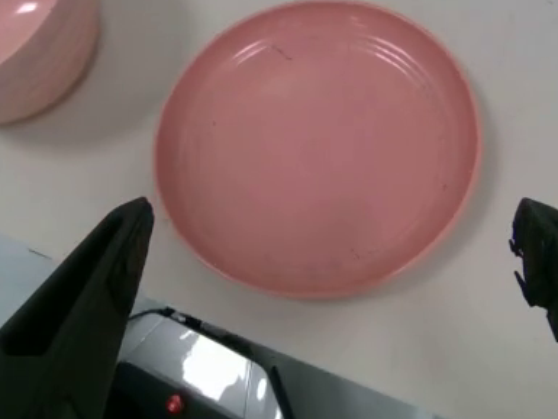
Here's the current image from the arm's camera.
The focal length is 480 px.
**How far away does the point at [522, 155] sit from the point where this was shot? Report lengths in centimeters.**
roughly 23.6 cm

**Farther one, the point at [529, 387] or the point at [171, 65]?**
the point at [171, 65]

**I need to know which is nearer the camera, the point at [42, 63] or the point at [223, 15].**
the point at [42, 63]

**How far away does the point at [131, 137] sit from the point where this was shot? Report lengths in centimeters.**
roughly 28.3 cm

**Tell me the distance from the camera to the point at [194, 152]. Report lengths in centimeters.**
roughly 27.2 cm

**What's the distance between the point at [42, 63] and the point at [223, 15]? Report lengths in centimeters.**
roughly 11.1 cm

